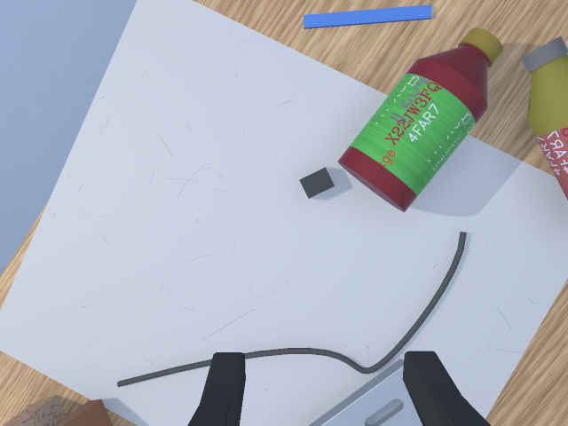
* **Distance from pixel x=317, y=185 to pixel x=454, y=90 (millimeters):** 129
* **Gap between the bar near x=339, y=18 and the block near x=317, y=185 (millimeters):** 121
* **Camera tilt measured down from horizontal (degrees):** 84
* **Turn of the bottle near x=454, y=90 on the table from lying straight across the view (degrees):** 52
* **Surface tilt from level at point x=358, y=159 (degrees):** 42
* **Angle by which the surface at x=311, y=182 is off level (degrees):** 0
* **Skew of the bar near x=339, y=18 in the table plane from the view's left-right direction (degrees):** 3
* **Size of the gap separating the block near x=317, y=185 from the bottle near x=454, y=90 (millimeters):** 13
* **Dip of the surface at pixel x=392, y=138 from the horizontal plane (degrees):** 21
